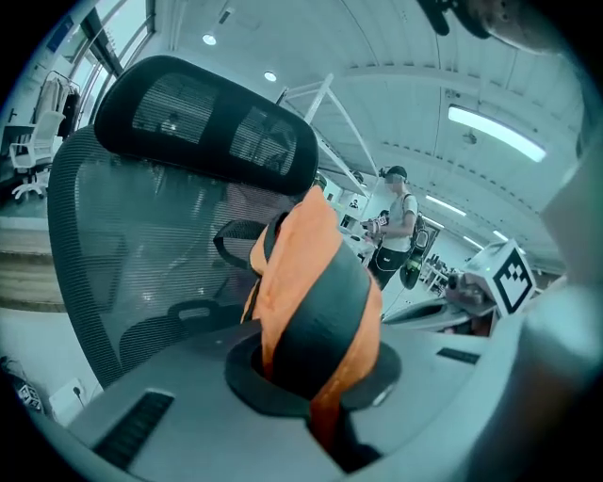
Prompt: what is distance of the spot at (297, 174) to the camera
Response: Its depth is about 10 inches.

Prompt: What's the distance from my viewpoint to the spot at (182, 202)?
Response: That's 7 inches.

Prompt: What's the z-distance of the spot at (204, 136) from the camera?
Response: It's about 6 inches away.

Prompt: What distance is there between the spot at (297, 174) and the spot at (182, 202)?
Response: 8 inches

Prompt: How far does the spot at (204, 220) lie from the point of view of this shot?
Response: Roughly 8 inches.

Prompt: What's the distance from my viewpoint to the spot at (209, 200)?
Response: I'd say 8 inches.

Prompt: How far away does the spot at (390, 140) sit from the point where this was shot?
Response: Somewhere near 96 inches.

Prompt: From where this photo was taken, how far away is the spot at (226, 184)?
Response: The spot at (226, 184) sits about 9 inches away.

